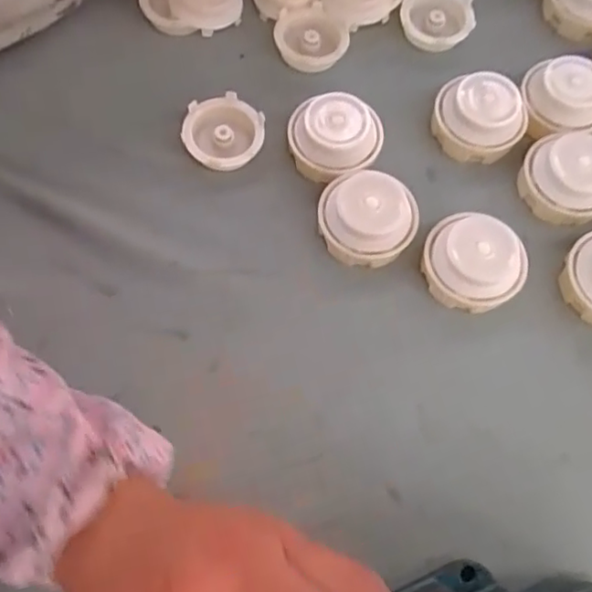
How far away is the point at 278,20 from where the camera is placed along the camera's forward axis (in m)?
0.476

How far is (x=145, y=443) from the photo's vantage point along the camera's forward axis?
28.2cm

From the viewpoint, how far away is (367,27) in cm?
48.5

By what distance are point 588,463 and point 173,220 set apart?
0.977 feet

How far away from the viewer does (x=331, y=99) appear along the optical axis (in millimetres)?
422

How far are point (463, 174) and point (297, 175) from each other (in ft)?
0.390

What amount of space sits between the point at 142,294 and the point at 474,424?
220 mm

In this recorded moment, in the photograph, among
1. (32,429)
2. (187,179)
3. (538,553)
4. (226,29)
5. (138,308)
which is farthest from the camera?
(226,29)

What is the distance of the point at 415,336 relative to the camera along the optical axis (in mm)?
401

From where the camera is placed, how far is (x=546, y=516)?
0.358 meters

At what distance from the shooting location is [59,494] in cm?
24.2

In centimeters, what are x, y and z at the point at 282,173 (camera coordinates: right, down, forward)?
(-0.9, -8.6, 44.1)

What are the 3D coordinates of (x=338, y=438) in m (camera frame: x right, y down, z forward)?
(0.025, 0.084, 0.366)

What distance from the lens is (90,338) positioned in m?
0.382

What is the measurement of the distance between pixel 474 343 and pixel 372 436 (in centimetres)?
9.1

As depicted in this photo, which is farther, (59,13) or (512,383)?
(59,13)

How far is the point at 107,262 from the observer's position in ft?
1.310

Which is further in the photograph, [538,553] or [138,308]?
[138,308]

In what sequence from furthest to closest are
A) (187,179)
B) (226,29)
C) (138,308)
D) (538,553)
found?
(226,29) > (187,179) > (138,308) > (538,553)

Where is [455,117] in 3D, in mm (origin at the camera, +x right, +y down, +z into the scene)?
(110, -124, 442)

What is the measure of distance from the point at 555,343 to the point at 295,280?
0.170m

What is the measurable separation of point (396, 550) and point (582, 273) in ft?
0.677

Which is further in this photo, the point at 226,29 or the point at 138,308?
the point at 226,29
